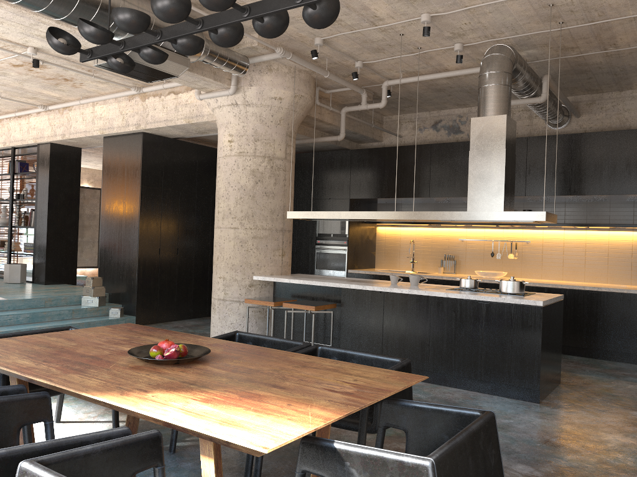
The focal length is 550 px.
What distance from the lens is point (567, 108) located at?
27.7ft

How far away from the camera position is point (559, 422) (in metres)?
4.56

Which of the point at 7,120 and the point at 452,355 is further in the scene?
the point at 7,120

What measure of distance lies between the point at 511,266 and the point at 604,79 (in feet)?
10.1

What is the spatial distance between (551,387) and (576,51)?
393 cm

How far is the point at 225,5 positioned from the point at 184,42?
0.68 meters

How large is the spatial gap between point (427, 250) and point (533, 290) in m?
2.32

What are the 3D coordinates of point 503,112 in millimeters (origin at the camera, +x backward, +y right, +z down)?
(-5694, 1910, -1300)

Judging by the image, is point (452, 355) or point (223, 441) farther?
point (452, 355)

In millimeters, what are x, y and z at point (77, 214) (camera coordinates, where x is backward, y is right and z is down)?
(-10379, -4535, -451)

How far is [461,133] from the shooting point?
944cm

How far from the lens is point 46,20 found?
4.95m

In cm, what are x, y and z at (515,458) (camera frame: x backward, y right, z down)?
(-375, 134, 150)

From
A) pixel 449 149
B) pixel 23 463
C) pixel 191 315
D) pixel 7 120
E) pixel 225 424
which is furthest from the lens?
pixel 7 120

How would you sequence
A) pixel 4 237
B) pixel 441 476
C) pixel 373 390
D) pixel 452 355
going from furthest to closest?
pixel 4 237
pixel 452 355
pixel 373 390
pixel 441 476

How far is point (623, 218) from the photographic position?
8.04 m

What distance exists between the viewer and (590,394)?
5.48m

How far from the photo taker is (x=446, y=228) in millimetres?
9543

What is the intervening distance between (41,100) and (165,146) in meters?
2.52

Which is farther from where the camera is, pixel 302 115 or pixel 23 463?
pixel 302 115

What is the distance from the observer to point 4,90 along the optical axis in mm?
8889

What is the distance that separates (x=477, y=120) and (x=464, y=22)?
1057mm

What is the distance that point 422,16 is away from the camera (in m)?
5.63
